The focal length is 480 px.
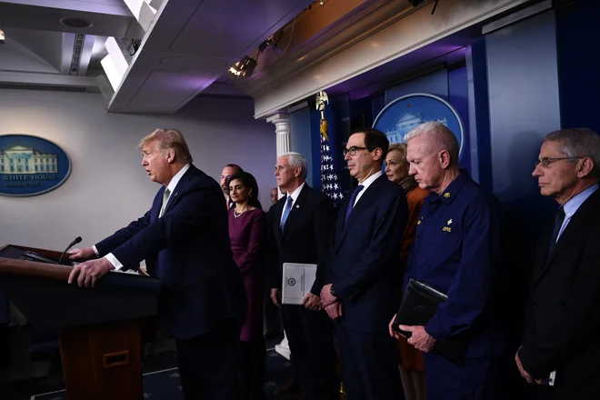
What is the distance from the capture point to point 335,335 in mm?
3516

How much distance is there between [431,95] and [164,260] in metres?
2.30

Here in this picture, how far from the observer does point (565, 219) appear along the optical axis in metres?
1.69

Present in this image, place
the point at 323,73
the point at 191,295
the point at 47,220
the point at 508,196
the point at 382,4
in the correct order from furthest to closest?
the point at 47,220 > the point at 323,73 > the point at 382,4 > the point at 508,196 > the point at 191,295

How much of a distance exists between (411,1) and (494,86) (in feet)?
2.34

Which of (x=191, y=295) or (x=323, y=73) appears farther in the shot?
(x=323, y=73)

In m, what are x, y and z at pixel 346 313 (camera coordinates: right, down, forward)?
(0.23, 0.56, 2.40)

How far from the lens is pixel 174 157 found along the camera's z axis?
85.3 inches

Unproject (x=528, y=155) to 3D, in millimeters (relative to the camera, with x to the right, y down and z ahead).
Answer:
(1074, -211, 2275)

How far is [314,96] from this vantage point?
4.46m

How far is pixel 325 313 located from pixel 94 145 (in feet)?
14.7

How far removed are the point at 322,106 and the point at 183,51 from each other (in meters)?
1.32

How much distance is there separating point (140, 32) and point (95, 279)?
265 centimetres

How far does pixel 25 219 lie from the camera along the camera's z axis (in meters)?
5.75

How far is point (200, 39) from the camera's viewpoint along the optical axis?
3.38 m

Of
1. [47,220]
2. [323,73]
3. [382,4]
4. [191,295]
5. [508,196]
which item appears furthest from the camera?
[47,220]

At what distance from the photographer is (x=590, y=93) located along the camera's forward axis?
6.91 ft

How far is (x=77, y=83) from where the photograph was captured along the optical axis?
19.2 feet

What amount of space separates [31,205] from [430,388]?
5.42 meters

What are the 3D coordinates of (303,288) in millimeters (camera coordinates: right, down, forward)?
(19, 522, 2854)

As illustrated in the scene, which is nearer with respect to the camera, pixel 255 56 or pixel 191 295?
pixel 191 295

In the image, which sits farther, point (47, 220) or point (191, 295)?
point (47, 220)

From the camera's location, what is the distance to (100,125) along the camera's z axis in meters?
6.16
